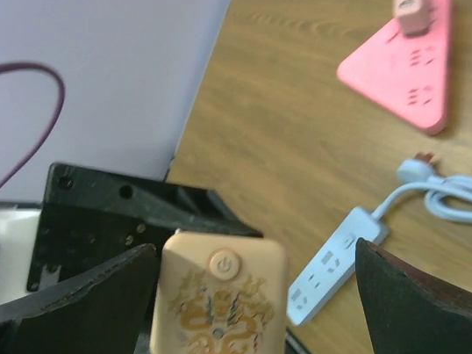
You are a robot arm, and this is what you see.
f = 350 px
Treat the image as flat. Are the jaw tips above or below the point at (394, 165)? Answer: below
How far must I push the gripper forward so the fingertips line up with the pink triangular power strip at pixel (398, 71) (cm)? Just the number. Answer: 26
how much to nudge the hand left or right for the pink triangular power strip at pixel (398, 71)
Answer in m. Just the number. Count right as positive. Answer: +0.15
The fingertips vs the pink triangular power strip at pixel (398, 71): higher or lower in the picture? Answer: lower
